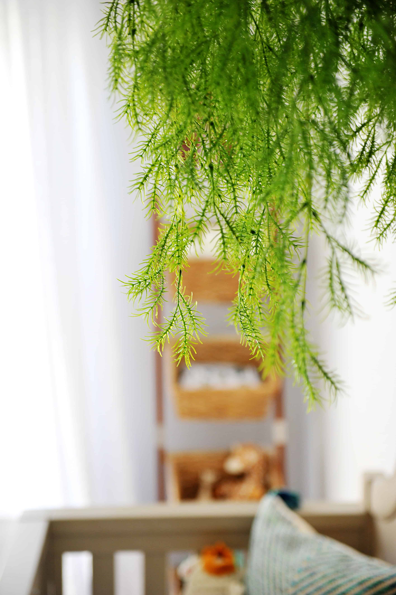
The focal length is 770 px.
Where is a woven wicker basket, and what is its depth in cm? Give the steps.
Location: (193, 469)
Edges: (167, 476), (275, 456)
Size in the image = sqrt((275 - 167)**2 + (476 - 456)**2) = 110 px
Physical size ~ 36.6 cm
Distance from the camera = focal length * physical size / size in the image = 770 * 36.6 / 110 = 256.2 cm
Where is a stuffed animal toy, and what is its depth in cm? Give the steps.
Location: (244, 473)
Edges: (230, 499), (259, 446)
Size in the image = sqrt((259 - 230)**2 + (499 - 446)**2) = 60 px
Physical size ~ 19.4 cm
Distance from the camera = focal length * physical size / size in the image = 770 * 19.4 / 60 = 249.0 cm
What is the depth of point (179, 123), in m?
1.209
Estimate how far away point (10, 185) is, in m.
2.086
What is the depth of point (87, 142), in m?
2.287
